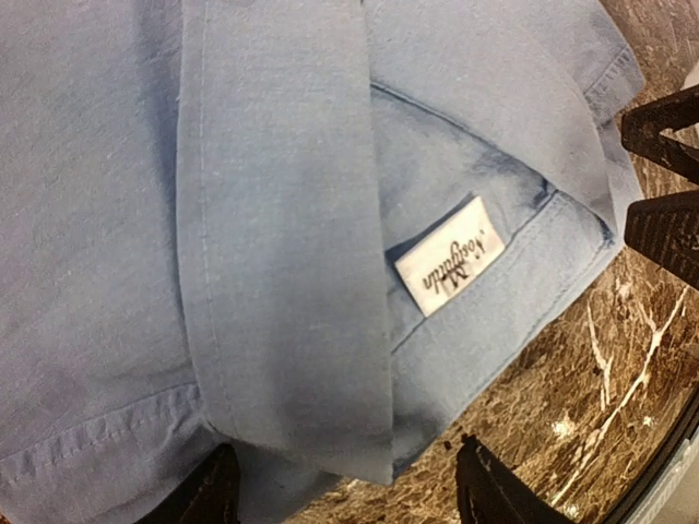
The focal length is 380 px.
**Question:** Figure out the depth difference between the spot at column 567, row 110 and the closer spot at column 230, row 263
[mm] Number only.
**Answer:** 29

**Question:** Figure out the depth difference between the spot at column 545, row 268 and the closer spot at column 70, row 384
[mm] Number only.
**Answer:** 43

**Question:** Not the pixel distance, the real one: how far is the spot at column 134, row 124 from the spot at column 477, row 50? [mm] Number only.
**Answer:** 95

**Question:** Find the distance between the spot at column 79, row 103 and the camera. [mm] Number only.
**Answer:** 61

